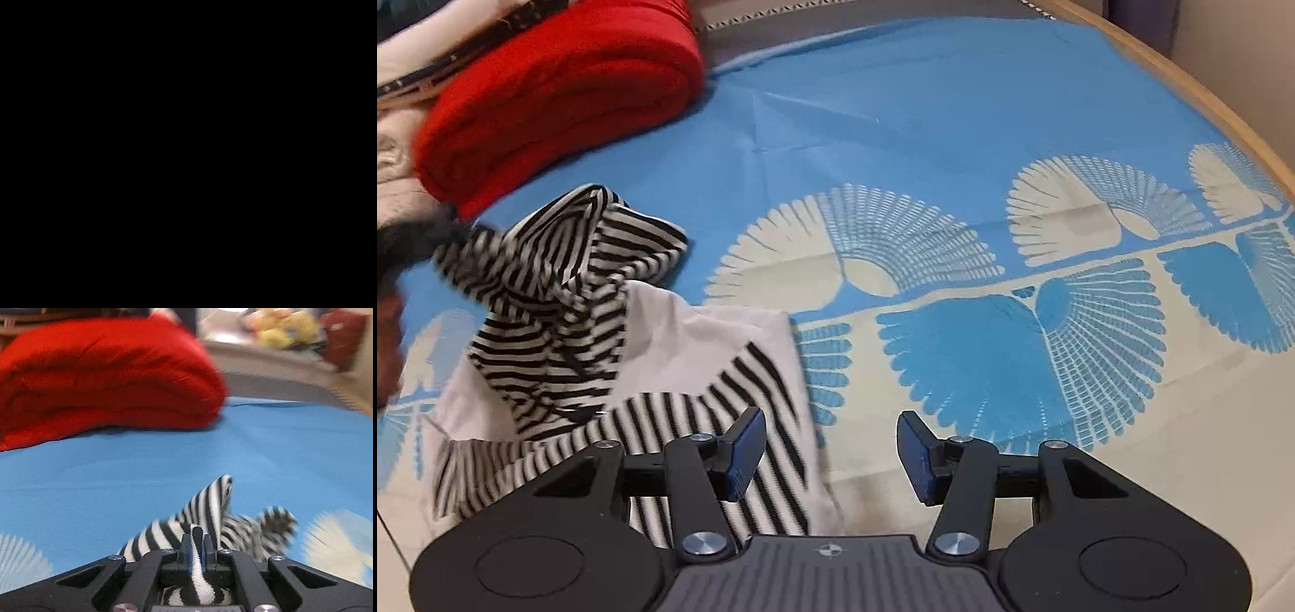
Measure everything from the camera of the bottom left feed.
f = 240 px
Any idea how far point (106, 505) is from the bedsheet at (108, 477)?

about 65 mm

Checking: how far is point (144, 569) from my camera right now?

about 83 mm

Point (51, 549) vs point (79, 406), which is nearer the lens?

point (51, 549)

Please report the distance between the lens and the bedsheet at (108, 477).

about 405 mm

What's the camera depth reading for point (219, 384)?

about 479 mm

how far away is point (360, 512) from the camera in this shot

about 391 mm

